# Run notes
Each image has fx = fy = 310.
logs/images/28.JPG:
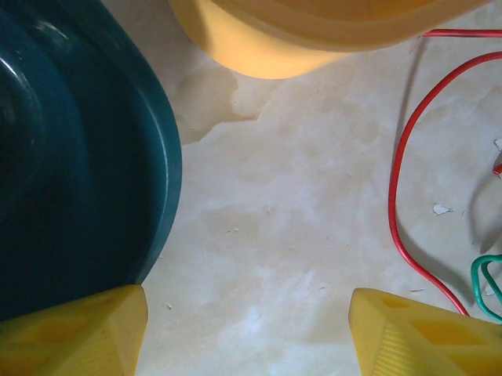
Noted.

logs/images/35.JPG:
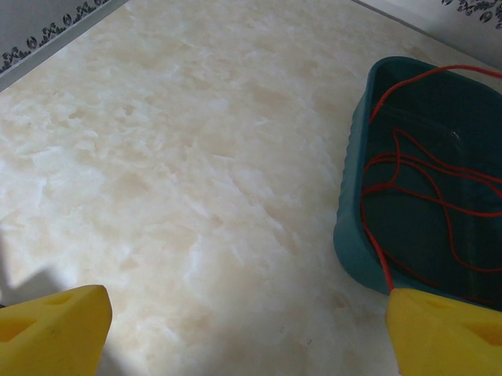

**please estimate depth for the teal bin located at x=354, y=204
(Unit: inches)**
8.7

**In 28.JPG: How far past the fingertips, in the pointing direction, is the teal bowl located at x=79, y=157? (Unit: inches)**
1.4

